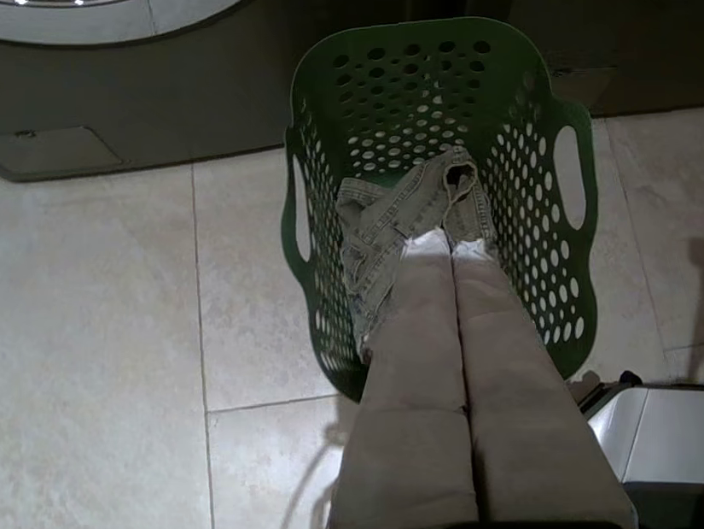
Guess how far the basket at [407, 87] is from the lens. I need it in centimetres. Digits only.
71.8
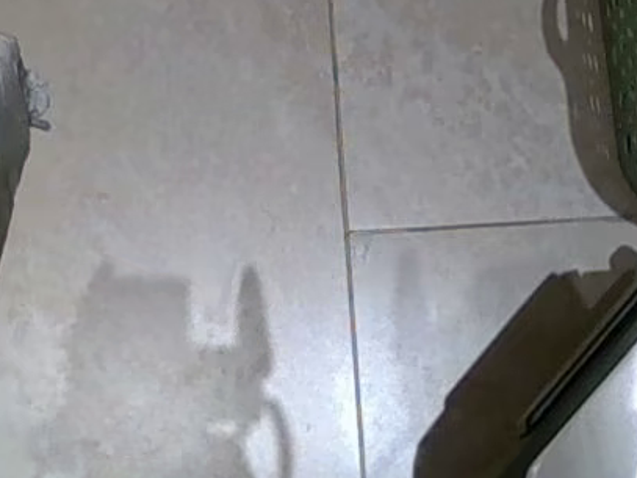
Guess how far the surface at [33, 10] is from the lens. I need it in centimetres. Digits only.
88.7
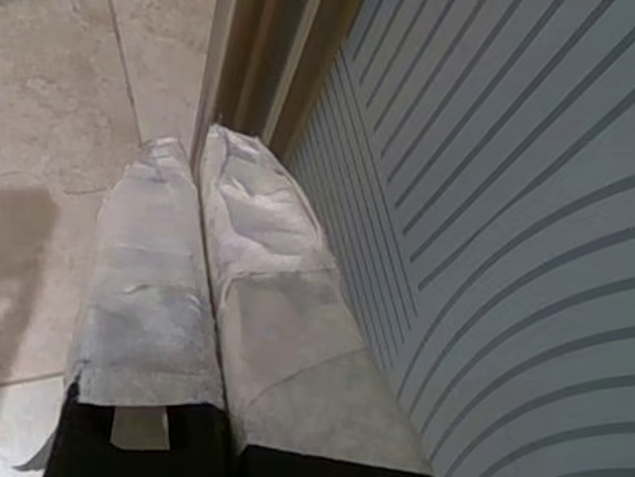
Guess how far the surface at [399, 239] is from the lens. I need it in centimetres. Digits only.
38.4
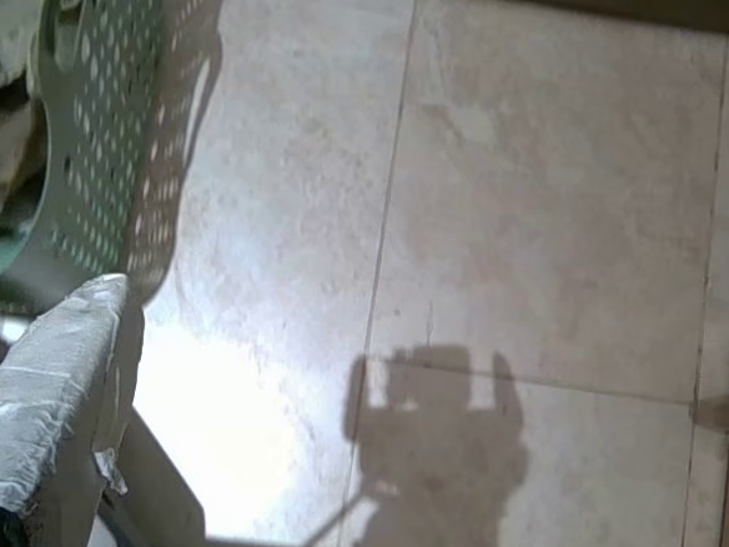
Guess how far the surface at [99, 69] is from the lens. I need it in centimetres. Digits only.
58.0
